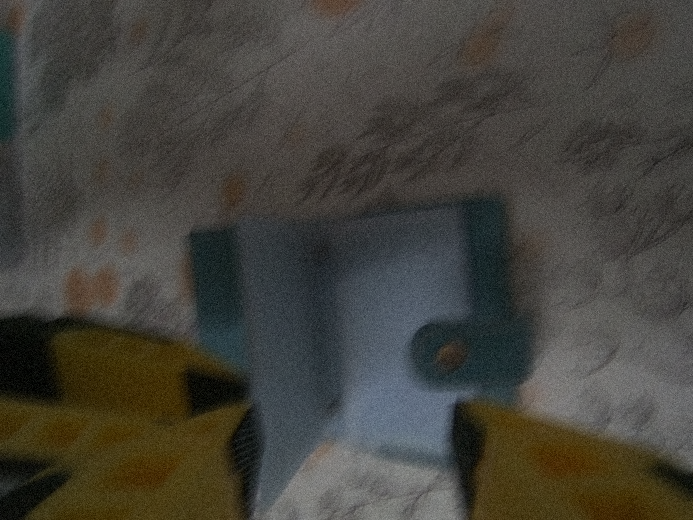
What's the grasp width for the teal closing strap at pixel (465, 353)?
Around 0.8 inches across.
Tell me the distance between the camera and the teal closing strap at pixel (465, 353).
About 5.0 inches.
